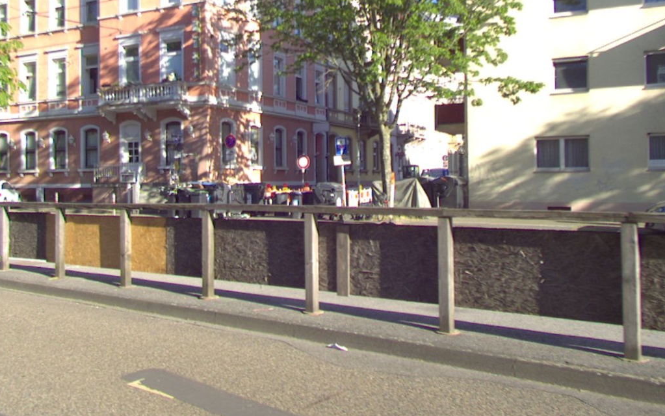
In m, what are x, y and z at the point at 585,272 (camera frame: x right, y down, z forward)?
(1.92, 0.47, 5.22)

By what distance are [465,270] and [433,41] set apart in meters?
16.2

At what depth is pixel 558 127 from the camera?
2423cm

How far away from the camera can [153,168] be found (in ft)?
100

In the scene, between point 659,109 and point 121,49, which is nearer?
point 659,109

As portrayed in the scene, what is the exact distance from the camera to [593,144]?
23.8 metres

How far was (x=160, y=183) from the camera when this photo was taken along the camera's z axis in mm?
30416

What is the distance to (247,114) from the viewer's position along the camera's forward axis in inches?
1267

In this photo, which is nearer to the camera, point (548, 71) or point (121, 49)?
point (548, 71)

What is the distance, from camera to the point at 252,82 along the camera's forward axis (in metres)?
33.4

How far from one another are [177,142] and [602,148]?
16.5m

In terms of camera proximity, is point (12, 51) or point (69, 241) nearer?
point (69, 241)

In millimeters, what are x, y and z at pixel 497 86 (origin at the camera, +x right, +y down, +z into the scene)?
(5391, -3931, 21779)

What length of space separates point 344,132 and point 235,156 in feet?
43.2

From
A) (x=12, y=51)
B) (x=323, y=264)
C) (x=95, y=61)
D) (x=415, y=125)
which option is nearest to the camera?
(x=323, y=264)

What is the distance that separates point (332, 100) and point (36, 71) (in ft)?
59.8

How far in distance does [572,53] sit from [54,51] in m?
25.9

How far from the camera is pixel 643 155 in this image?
2331 centimetres

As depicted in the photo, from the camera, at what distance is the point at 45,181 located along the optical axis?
34.3 metres

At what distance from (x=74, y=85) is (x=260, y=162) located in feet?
35.4

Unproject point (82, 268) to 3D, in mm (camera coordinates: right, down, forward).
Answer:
(-3404, 796, 8596)

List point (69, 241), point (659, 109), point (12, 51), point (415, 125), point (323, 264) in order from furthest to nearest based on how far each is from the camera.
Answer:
point (415, 125) → point (12, 51) → point (659, 109) → point (69, 241) → point (323, 264)

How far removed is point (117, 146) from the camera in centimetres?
3134
